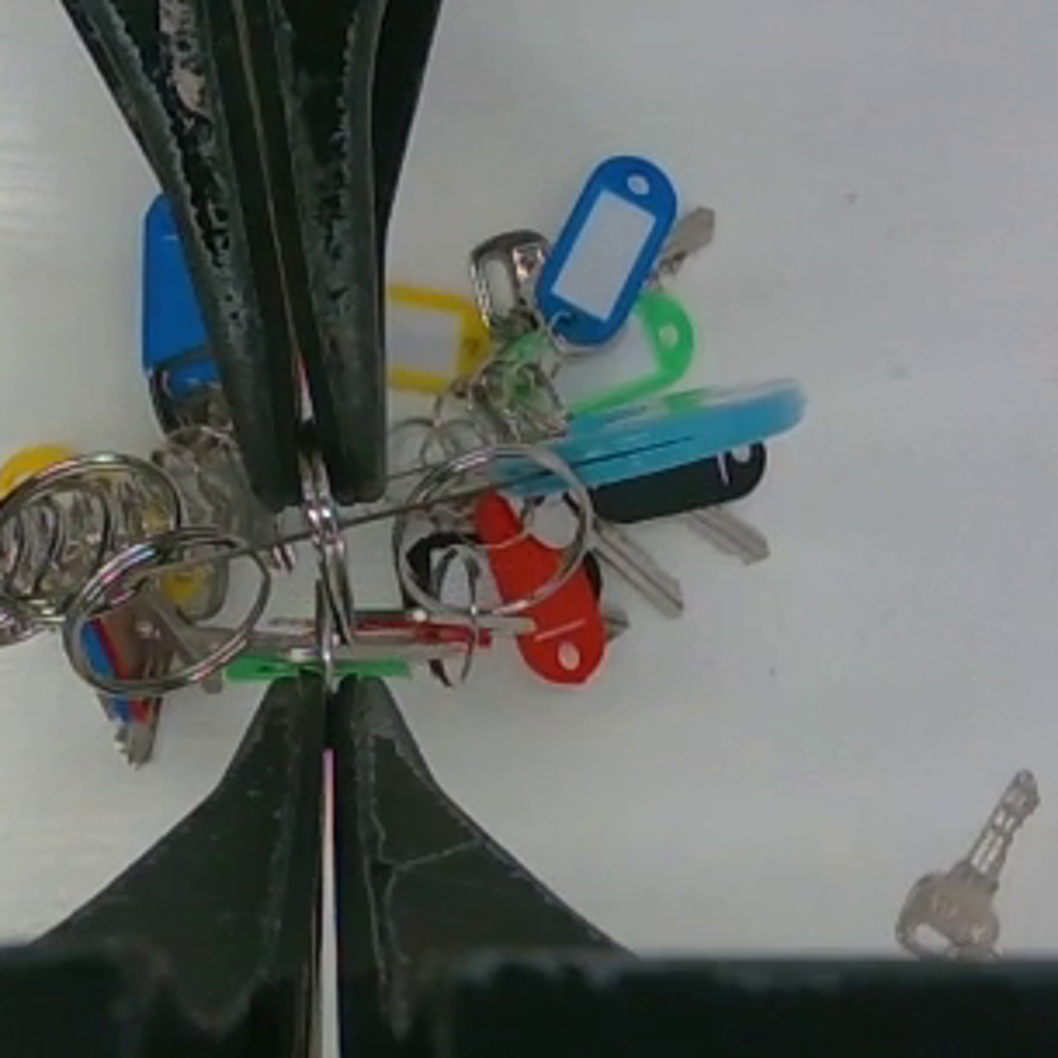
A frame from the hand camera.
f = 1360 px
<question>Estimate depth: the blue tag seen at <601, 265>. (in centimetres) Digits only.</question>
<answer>30.1</answer>
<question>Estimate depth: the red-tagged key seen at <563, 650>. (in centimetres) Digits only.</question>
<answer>30.3</answer>
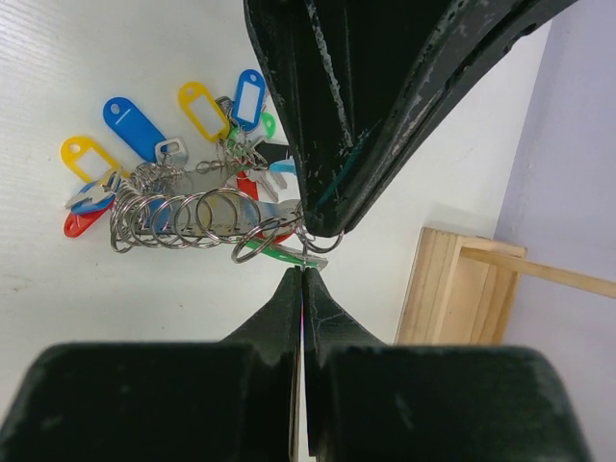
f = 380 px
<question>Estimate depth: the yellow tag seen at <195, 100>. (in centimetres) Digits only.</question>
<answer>26.9</answer>
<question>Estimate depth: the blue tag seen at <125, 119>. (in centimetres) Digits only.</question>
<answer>24.1</answer>
